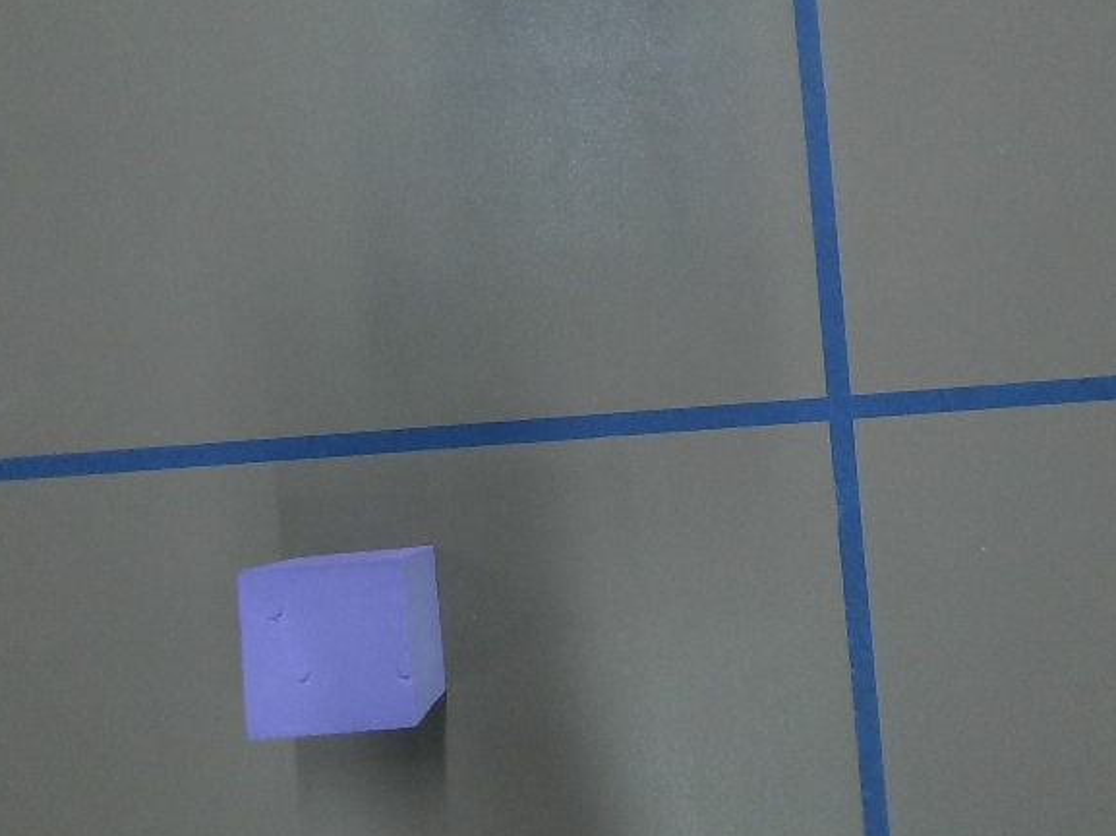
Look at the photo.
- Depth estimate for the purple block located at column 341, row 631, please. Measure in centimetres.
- About 32.1 cm.
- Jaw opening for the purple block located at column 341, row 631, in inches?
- About 2.9 in.
